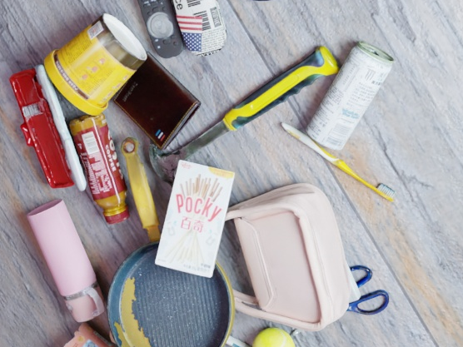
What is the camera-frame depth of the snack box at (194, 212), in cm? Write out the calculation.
Edges: (208, 166), (183, 272)
Real size across the line of sight: about 15.9 cm
Size in pixels = sqrt((208 - 183)^2 + (272 - 166)^2) = 109 px
Focal length: about 760 px
Distance = focal length * real size / size in pixels = 760 * 15.9 / 109 = 110.9 cm
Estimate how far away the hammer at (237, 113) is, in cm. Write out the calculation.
Edges: (154, 169), (331, 51)
Real size across the line of sight: about 31.2 cm
Size in pixels = sqrt((331 - 154)^2 + (169 - 51)^2) = 213 px
Distance = focal length * real size / size in pixels = 760 * 31.2 / 213 = 111.3 cm
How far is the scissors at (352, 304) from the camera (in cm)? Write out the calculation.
Edges: (361, 265), (294, 337)
Real size across the line of sight: about 14.8 cm
Size in pixels = sqrt((361 - 294)^2 + (337 - 265)^2) = 98 px
Distance = focal length * real size / size in pixels = 760 * 14.8 / 98 = 114.8 cm
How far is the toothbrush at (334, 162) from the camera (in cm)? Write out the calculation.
Edges: (281, 125), (394, 198)
Real size across the line of sight: about 19.2 cm
Size in pixels = sqrt((394 - 281)^2 + (198 - 125)^2) = 135 px
Distance = focal length * real size / size in pixels = 760 * 19.2 / 135 = 108.1 cm
